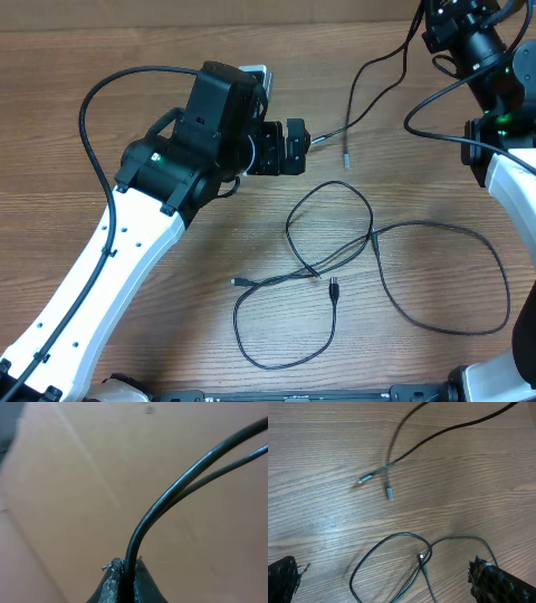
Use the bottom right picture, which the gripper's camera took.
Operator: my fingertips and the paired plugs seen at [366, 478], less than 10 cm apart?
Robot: no
